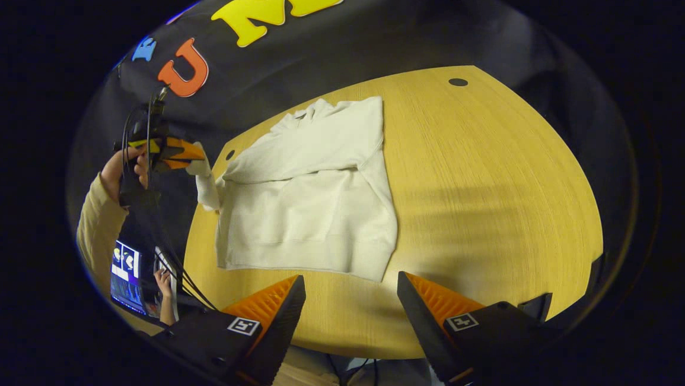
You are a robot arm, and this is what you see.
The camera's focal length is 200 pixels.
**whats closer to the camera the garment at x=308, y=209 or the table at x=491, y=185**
The table

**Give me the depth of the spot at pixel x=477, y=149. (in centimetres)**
25.2cm

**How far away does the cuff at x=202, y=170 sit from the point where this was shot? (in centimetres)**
31.7cm

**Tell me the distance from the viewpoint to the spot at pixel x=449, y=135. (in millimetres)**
291mm

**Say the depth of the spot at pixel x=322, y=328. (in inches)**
8.6in

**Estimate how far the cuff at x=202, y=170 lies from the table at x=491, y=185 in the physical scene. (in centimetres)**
52.2cm

